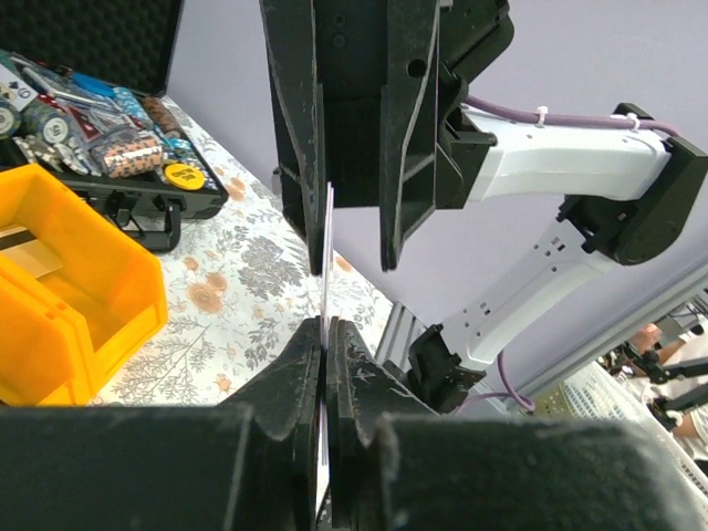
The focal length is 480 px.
**Question:** From the camera's point of view, which is nearer: the surface at [457, 219] or the surface at [706, 335]? Reply in plain English.
**Answer:** It's the surface at [457, 219].

**Question:** Need depth of the surface at [686, 282] from the camera. Reply in plain English.
**Answer:** Roughly 796 millimeters.

**Question:** As seen in the photo, which lies farther from the camera: the surface at [8, 355] or the surface at [537, 381]? Reply in plain English.
**Answer:** the surface at [537, 381]

**Question:** Please report the distance between the lens and the surface at [631, 323]. Reply in plain English.
**Answer:** About 839 millimeters.

**Question:** Work out how far the surface at [222, 80] is from the camera's viewpoint. Reply in plain English.
**Answer:** Somewhere near 871 millimeters.

